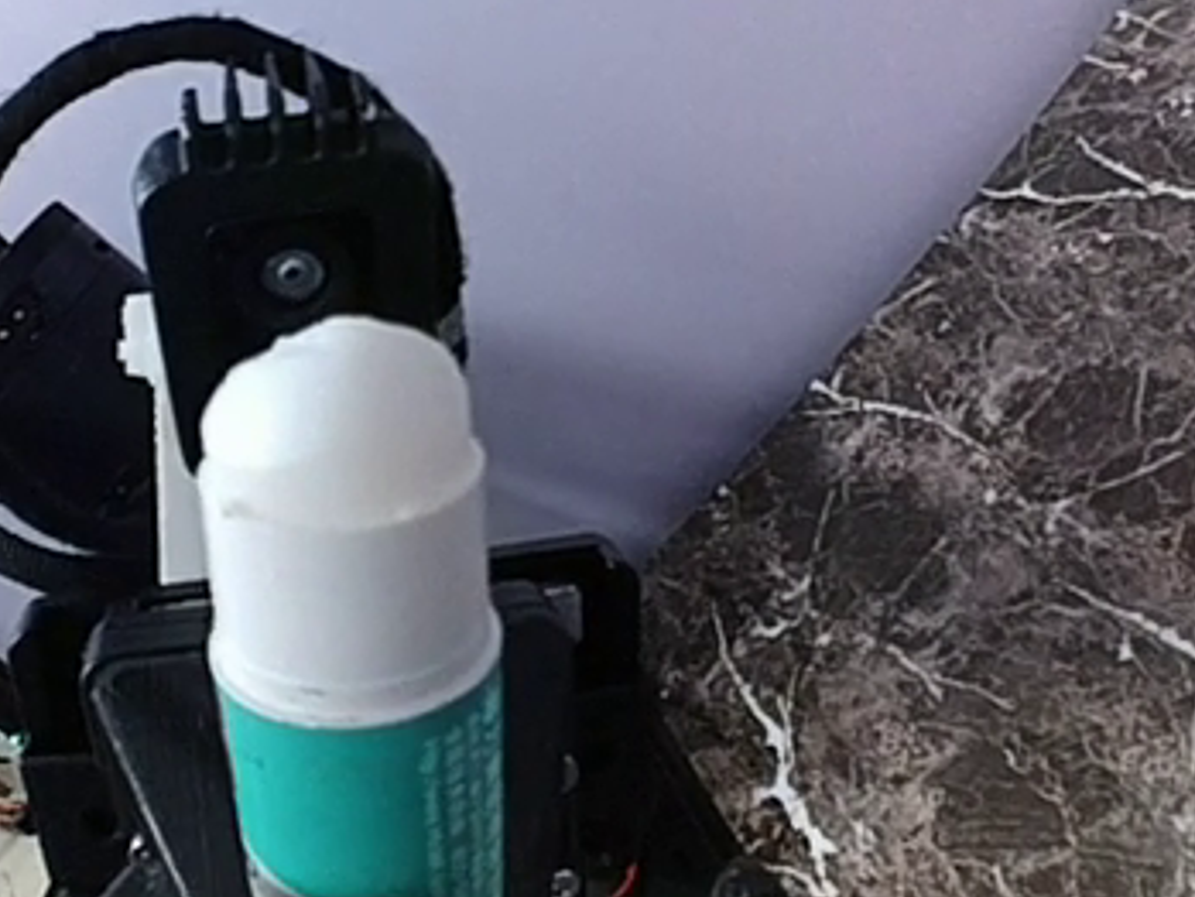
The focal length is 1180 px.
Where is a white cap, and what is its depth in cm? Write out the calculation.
Pixel: (344, 457)
Endpoints: (331, 319), (361, 722)
Apparent size = √((361 − 331)² + (722 − 319)²) = 404 px
Physical size ≈ 2.9 cm
Depth = focal length × physical size ÷ apparent size = 1180 × 2.9 ÷ 404 = 8.5 cm
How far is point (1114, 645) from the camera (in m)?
0.395
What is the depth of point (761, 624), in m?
0.573
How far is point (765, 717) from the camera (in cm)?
52.4
